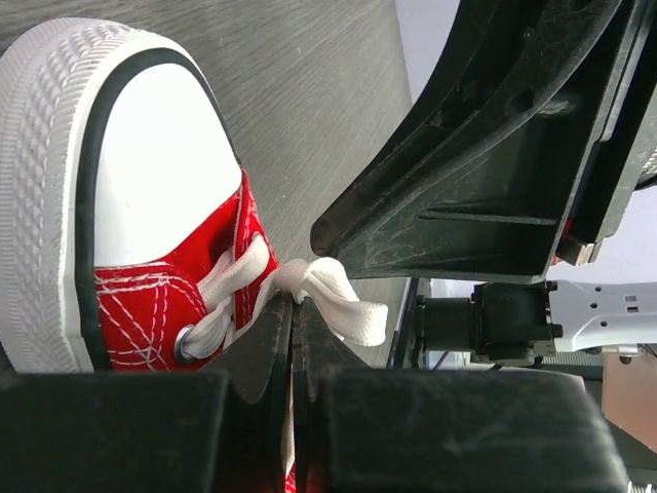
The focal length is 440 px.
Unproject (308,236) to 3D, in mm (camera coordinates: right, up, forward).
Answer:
(-13, 6, 278)

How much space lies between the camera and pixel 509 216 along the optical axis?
0.524 ft

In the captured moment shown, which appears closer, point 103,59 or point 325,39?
point 103,59

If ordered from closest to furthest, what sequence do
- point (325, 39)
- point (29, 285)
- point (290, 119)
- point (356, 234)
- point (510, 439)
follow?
point (510, 439), point (29, 285), point (356, 234), point (290, 119), point (325, 39)

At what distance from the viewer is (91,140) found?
8.3 centimetres

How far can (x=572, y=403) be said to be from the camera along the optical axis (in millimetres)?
34

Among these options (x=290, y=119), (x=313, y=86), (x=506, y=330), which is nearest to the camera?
(x=290, y=119)

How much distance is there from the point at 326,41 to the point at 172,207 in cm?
27.7

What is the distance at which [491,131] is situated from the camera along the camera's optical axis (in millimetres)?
142

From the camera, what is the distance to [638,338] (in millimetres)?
424

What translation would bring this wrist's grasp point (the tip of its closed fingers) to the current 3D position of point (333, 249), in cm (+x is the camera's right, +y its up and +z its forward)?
(1.5, 1.8, 0.7)

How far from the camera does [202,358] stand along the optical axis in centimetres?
10.7

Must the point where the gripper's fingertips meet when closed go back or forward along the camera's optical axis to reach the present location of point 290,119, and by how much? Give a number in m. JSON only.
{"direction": "forward", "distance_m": 0.117}

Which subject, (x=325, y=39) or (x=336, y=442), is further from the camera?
(x=325, y=39)

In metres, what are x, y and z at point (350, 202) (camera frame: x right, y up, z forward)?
(0.008, 0.016, 0.163)

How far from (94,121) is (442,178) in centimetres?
10.5

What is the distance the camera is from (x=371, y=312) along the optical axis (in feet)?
0.396

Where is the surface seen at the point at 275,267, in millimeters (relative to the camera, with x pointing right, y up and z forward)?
(-18, -7, 147)

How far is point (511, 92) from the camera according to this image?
0.468 ft

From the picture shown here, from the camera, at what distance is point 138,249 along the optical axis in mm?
92

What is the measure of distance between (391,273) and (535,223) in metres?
0.053

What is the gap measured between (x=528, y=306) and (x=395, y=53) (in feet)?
1.127

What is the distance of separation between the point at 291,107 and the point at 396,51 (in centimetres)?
37.1

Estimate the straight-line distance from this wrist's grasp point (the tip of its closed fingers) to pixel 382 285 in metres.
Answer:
0.293

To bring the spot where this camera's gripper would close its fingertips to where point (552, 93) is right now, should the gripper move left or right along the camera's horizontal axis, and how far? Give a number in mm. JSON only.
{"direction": "right", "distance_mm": 81}

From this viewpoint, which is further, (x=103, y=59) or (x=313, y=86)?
(x=313, y=86)

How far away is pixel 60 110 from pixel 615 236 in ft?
2.653
